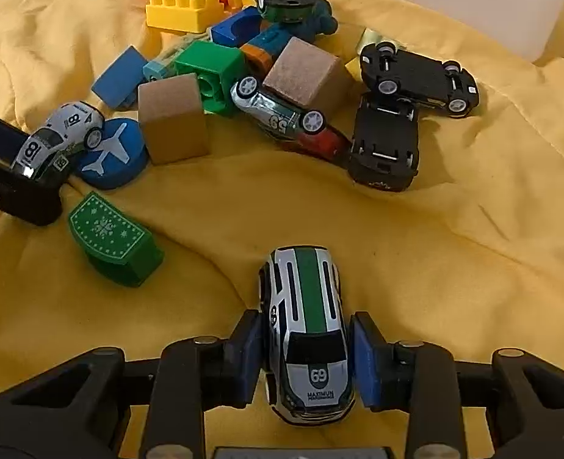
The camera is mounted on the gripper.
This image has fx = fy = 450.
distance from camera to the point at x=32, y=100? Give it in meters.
0.224 m.
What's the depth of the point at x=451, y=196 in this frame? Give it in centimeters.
18.5 cm.
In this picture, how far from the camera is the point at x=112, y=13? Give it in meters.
0.275 m.
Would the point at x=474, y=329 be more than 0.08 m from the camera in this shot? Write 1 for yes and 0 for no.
1
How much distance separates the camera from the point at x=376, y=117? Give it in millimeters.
201 mm.
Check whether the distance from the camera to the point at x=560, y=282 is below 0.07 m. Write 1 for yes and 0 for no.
0
